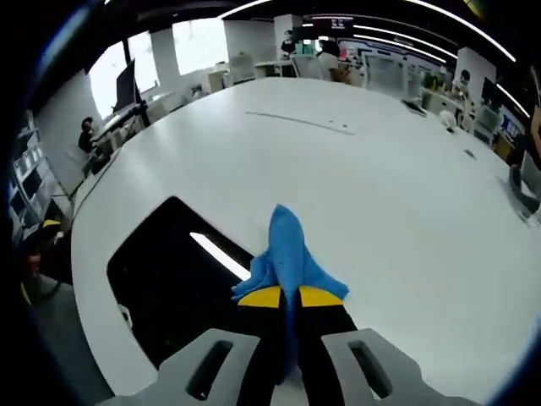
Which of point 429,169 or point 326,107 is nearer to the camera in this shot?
point 429,169

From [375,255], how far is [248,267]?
12.1 cm

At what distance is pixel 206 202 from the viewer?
0.697 ft

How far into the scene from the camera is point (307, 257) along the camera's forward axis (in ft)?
0.389

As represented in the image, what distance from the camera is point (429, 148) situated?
292 millimetres

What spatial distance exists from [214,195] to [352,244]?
0.174 m

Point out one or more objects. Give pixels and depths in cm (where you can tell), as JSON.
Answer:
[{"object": "white table", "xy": [397, 194], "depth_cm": 20.1}, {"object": "mirror", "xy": [173, 279]}, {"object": "blue cleaning cloth", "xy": [290, 255], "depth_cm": 11.0}]

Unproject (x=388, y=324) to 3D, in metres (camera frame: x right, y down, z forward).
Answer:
(0.090, 0.099, 0.107)

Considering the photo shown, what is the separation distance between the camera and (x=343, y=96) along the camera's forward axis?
1.772 ft

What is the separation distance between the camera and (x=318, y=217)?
0.187 m

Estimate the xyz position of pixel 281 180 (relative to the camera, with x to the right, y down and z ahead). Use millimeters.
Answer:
(1, -34, 229)

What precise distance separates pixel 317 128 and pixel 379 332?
1.140 ft

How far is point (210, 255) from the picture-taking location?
16.0 centimetres

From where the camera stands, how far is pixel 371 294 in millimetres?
127

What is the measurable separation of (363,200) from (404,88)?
4.969ft

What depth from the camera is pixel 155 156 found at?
32.7 centimetres

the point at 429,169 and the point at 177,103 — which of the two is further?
the point at 177,103

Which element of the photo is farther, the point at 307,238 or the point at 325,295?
the point at 307,238
